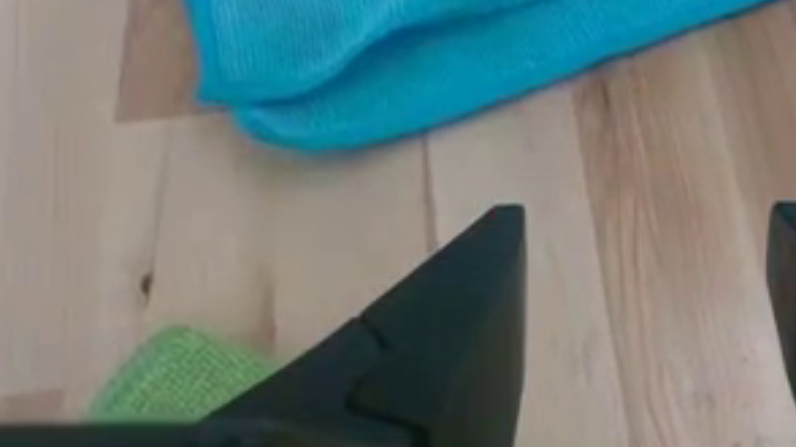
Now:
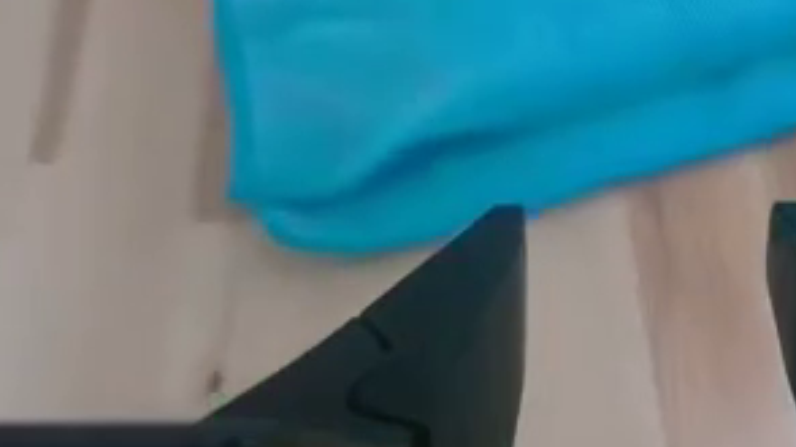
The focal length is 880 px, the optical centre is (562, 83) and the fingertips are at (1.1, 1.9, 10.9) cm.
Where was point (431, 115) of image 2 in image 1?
[399, 6]
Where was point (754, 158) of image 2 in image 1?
[699, 38]
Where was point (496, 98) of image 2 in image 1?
out of view
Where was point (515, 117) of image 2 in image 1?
[479, 4]
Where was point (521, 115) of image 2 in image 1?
[485, 1]
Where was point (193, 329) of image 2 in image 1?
[125, 226]
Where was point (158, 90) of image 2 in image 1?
out of view
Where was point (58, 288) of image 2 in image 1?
out of view
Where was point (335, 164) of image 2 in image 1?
[307, 62]
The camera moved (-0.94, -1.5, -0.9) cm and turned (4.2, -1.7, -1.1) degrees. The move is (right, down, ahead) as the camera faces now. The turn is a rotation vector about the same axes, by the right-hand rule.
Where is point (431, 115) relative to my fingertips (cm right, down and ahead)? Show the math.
In image 1: (399, 6)
Lens distortion: small
Corrected for the turn = (399, 6) rotated by (-4.2, 1.7, 1.1) degrees = (427, 68)
Parallax in y = 68 - 115 = -47 px
Pixels from centre = 68 - 83 = -15 px
Depth = (focal length × move down - pixels from centre × move ahead) / parallax = (880 × (-1.5) - (-15) × (-0.9)) / (-47) = (-1320 - 13.5) / (-47) = -1333.5 / (-47) = 28.4 cm
Right of the camera = (x - centre x) × depth / focal length = (431 - 562) × 28.4 / 880 = -4.2 cm
Down from the camera = (y - centre y) × depth / focal length = (115 - 83) × 28.4 / 880 = 1.0 cm
From the fingertips = (right, down, depth) - fingertips = (-4.2, 1.0, 28.4) - (1.1, 1.9, 10.9) = (-5.3, -0.9, 17.5) cm
Is that point where the fingertips would close? no
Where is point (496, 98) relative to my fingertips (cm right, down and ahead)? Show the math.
In image 1: out of view, so can't triangulate
Depth ≈ 27.9 cm
Right of the camera = (x - centre x) × depth / focal length = (496 - 562) × 27.9 / 880 = -2.1 cm
Down from the camera = (y - centre y) × depth / focal length = (98 - 83) × 27.9 / 880 = 0.5 cm
From the fingertips = (right, down, depth) - fingertips = (-2.1, 0.5, 27.9) - (1.1, 1.9, 10.9) = (-3.2, -1.4, 17.0) cm
Is that point where the fingertips would close? no
